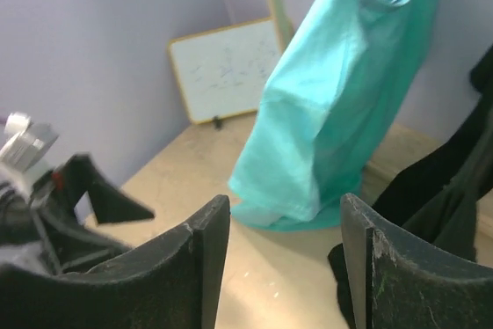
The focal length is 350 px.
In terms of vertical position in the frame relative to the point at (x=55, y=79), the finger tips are further down.
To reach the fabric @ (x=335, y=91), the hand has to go right.
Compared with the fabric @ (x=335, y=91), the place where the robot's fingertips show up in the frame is lower.
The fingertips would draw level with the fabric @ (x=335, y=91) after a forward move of 17.7 cm.
